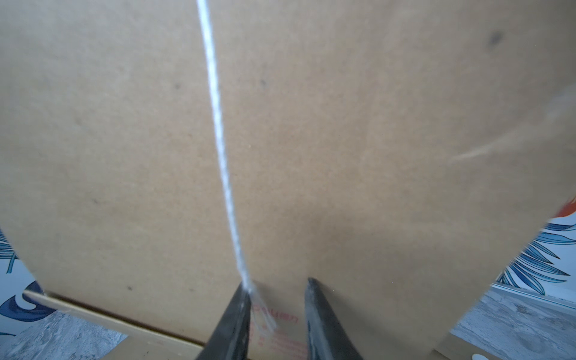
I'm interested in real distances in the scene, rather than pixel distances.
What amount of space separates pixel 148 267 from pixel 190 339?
64mm

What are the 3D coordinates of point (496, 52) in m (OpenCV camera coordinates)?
(0.054, -0.029, 0.050)

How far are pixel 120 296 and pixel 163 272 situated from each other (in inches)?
2.00

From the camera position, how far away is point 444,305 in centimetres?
8.2

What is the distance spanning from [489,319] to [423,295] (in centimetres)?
46.0

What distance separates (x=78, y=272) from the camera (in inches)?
5.06

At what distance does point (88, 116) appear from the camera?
2.99 inches

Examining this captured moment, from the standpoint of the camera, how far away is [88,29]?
2.43 inches

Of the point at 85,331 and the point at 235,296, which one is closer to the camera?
the point at 235,296

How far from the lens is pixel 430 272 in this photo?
7.6 cm

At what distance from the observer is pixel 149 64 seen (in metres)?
0.063

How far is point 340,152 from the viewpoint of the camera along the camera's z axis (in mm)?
65

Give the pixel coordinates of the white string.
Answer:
(218, 140)

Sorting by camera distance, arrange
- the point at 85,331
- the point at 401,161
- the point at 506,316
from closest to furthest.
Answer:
the point at 401,161 → the point at 506,316 → the point at 85,331

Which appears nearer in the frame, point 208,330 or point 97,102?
point 97,102

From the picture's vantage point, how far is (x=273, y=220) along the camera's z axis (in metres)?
0.081

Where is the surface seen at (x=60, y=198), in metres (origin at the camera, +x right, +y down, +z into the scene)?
(-0.108, 0.010, 0.099)
